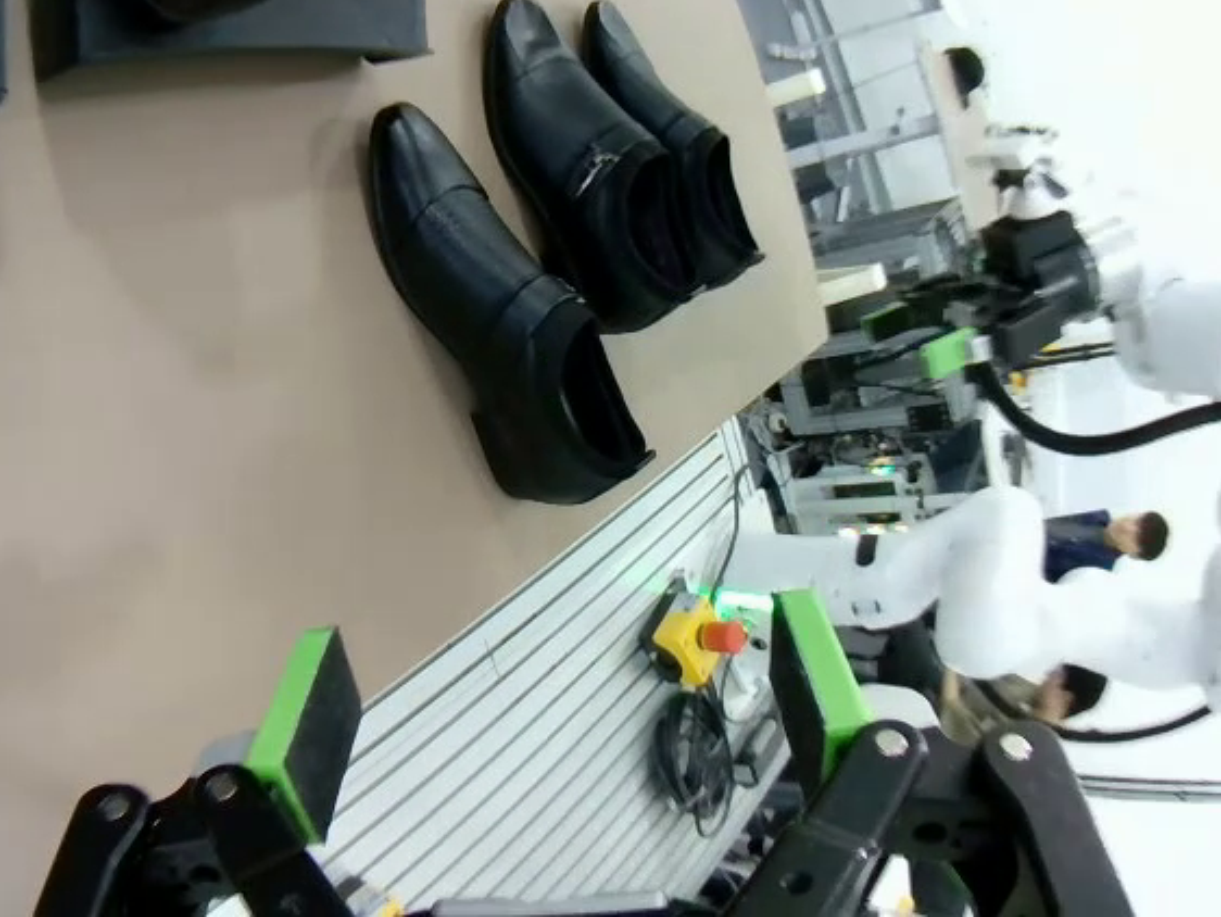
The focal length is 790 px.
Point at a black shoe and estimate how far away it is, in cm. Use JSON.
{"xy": [559, 433], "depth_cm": 46.6}
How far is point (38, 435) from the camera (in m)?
0.306
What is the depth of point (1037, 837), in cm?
6.7
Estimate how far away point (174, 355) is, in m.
0.363
